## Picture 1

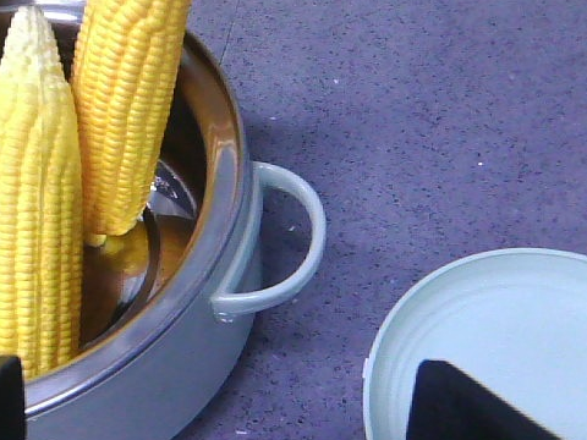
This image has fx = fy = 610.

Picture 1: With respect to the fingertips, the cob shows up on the left side of the frame.
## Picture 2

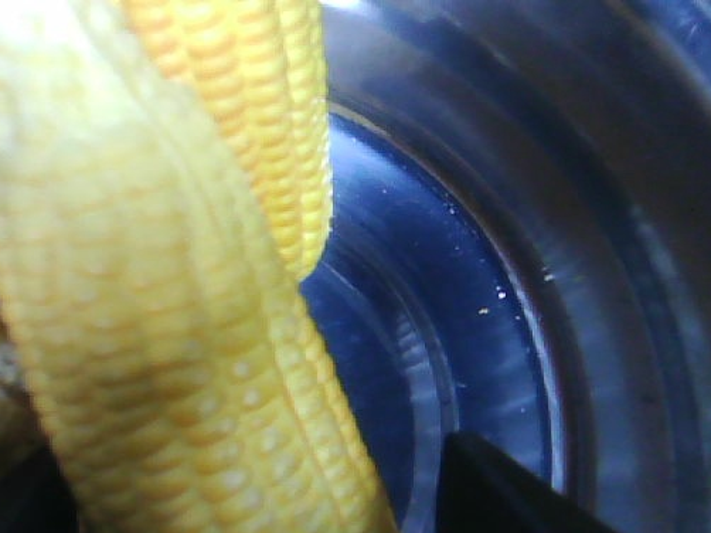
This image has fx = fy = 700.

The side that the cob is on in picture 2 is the left.
